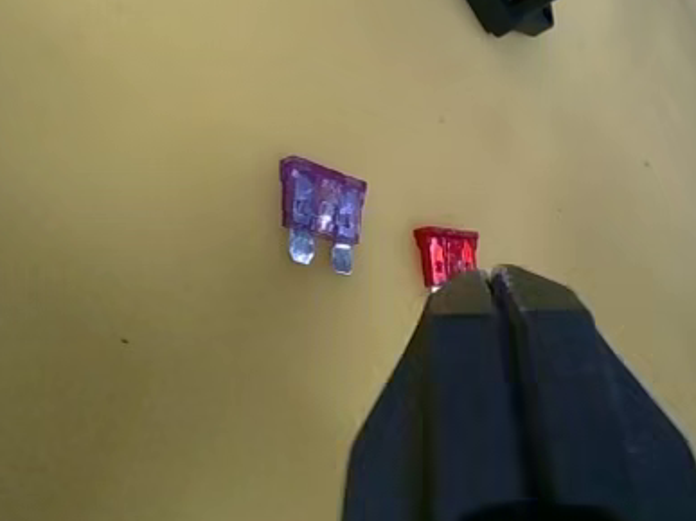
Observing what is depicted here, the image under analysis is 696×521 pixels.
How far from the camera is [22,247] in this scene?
0.097 m

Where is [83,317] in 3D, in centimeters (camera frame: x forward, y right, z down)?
(9.9, -3.5, 0.8)

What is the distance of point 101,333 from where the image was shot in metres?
0.100

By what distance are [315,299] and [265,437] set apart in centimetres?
2.6

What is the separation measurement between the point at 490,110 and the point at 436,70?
0.022 m

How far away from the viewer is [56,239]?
0.100 m

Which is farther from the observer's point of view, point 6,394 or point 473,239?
point 473,239

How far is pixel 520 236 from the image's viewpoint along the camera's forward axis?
179 mm

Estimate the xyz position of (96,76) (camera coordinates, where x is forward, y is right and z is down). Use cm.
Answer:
(11.1, -3.8, -2.8)

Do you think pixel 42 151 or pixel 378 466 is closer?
pixel 378 466

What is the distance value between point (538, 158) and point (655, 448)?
149 mm

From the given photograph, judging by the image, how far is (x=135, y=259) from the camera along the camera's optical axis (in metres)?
0.106

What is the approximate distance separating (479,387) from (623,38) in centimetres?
26.4

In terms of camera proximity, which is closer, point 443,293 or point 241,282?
point 443,293

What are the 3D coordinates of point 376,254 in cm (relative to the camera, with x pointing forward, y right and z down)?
(14.0, 0.6, -0.1)

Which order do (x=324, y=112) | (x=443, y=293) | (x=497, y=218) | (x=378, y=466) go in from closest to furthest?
(x=378, y=466) → (x=443, y=293) → (x=324, y=112) → (x=497, y=218)

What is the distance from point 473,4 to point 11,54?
0.439 feet

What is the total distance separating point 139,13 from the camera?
11.9 cm

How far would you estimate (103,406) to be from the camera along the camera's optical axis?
97 mm

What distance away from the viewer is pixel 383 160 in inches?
5.92

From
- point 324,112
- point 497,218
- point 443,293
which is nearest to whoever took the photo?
point 443,293

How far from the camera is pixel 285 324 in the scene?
11.9 cm

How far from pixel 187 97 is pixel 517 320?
0.073m
